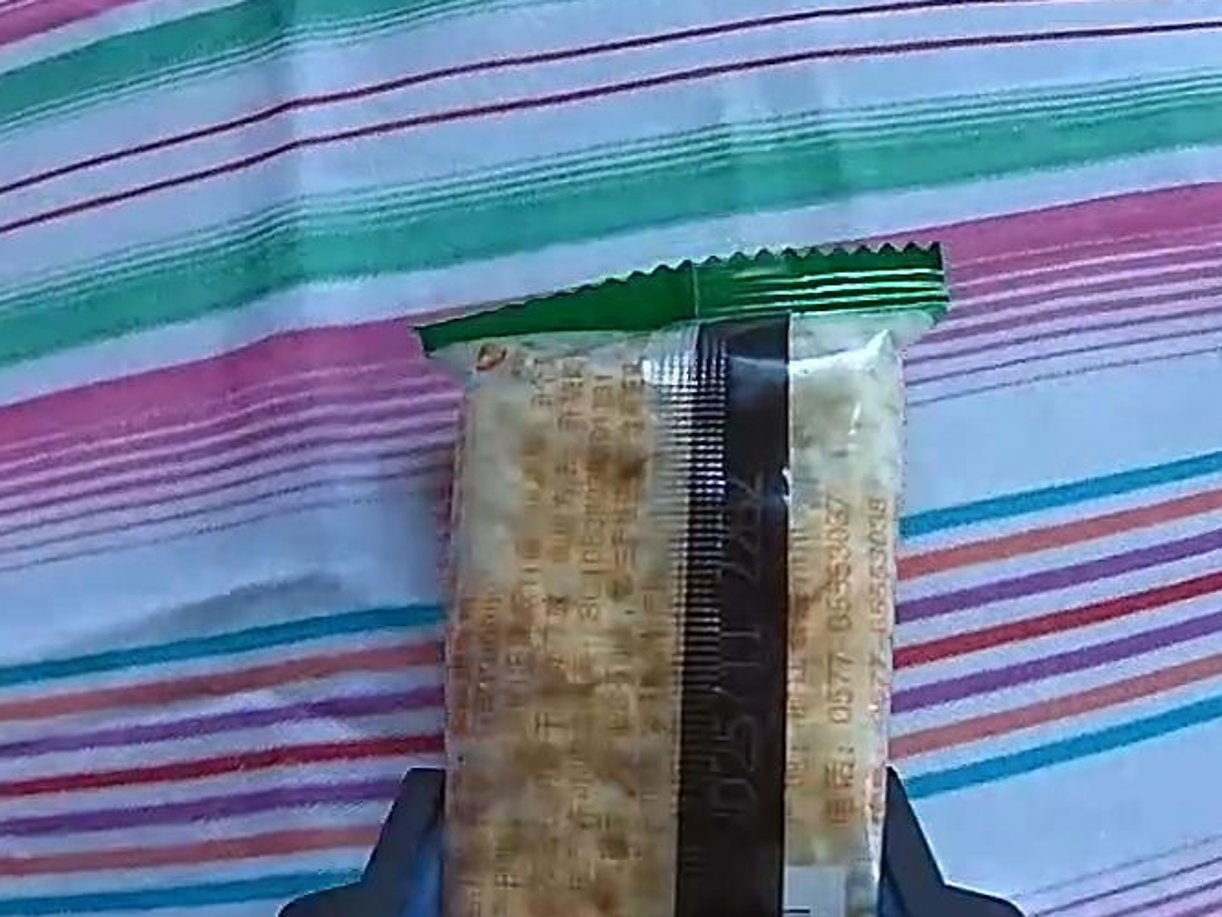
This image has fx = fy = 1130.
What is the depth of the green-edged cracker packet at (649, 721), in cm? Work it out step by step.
True size ~ 4.3 cm
Edge pixels: (445, 712), (890, 732)
Apparent size = sqrt((890 - 445)**2 + (732 - 712)**2) = 445 px
Distance from the camera = focal length * true size / apparent size = 1130 * 4.3 / 445 = 10.9 cm
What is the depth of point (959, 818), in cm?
12.6
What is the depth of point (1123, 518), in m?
0.136
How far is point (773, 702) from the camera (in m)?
0.102
